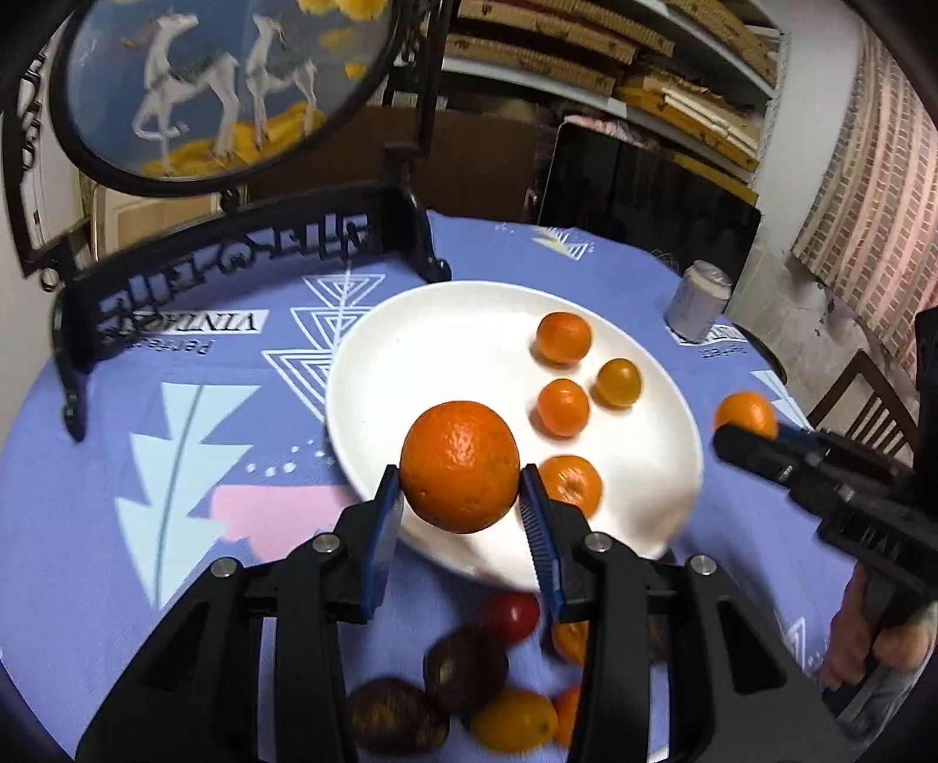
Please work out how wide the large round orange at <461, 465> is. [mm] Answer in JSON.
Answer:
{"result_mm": 39}
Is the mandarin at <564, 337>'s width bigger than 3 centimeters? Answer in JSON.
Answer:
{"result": true}
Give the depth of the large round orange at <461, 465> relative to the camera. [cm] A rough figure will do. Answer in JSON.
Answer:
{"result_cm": 10}
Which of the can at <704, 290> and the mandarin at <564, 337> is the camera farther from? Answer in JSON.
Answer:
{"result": "can"}
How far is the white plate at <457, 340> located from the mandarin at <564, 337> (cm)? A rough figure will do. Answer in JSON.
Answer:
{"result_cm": 8}
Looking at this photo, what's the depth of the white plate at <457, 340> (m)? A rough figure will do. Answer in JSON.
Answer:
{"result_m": 0.29}
